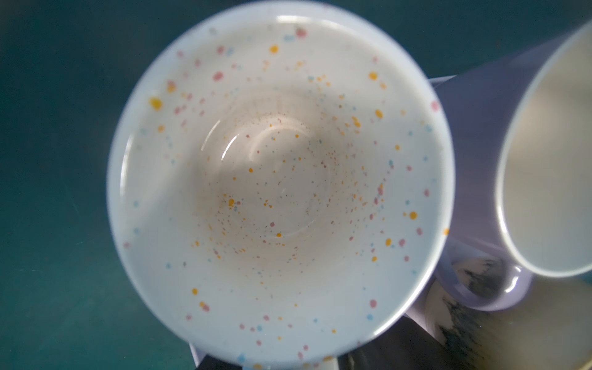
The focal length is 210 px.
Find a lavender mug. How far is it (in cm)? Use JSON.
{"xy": [516, 105], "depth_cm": 6.6}
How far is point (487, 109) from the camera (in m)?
0.075
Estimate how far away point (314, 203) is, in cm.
13.5
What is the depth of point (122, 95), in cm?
12.3
